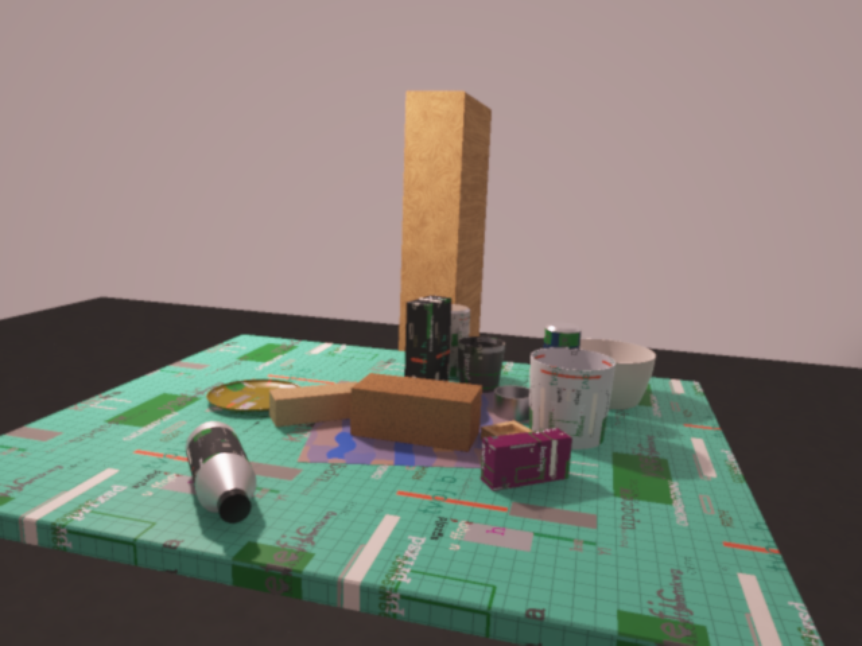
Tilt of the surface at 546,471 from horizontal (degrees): 90 degrees
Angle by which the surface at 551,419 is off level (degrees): 87 degrees
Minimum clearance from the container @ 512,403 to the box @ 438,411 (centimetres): 6.4 centimeters
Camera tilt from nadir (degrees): 77 degrees
